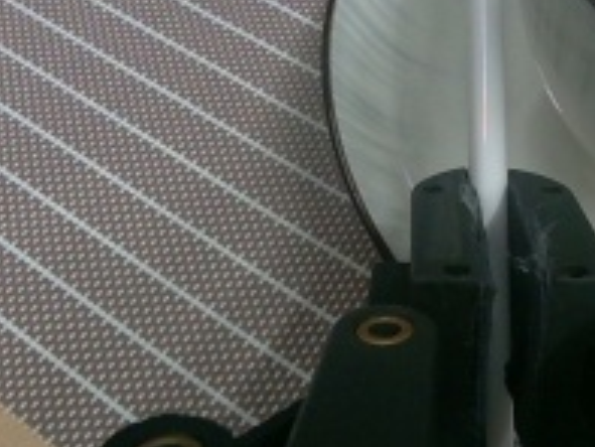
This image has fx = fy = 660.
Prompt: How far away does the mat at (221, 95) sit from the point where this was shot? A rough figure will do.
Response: 17 centimeters

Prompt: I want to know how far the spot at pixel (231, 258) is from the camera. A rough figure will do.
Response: 15 centimeters

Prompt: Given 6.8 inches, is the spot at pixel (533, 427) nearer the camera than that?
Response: yes

